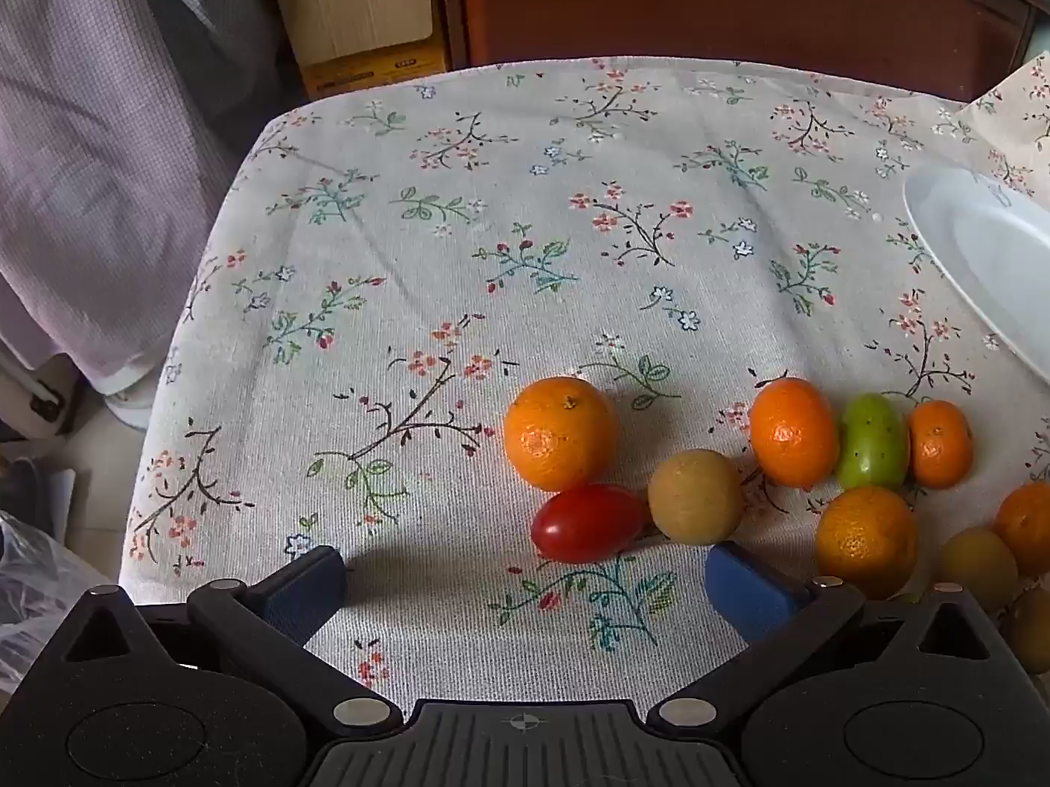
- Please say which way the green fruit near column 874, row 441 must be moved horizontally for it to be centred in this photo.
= left
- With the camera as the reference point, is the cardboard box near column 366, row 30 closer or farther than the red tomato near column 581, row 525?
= farther
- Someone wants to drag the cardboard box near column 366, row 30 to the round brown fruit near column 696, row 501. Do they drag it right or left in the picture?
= right
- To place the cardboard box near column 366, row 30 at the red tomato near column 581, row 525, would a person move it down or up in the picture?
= down
